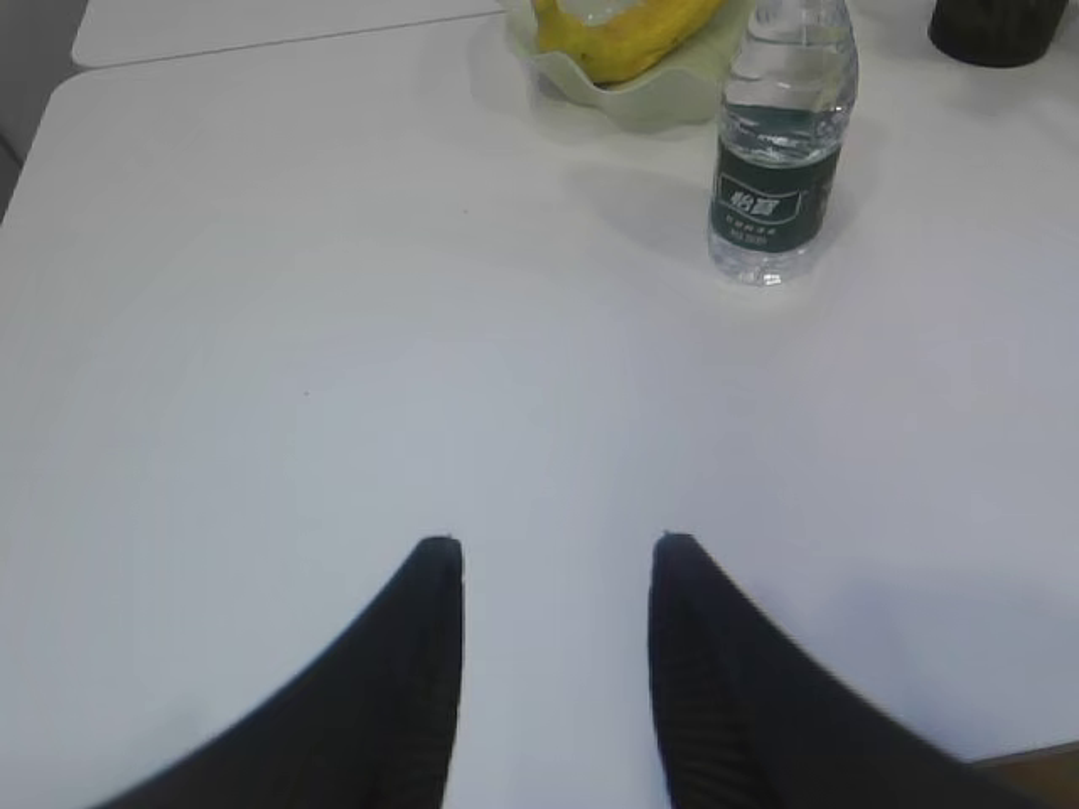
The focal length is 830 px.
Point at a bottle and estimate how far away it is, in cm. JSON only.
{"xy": [793, 83], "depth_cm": 36.3}
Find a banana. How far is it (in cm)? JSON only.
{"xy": [619, 49], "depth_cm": 55.4}
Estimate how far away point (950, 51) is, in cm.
57.3
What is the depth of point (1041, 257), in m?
0.451
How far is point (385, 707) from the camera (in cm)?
7.6
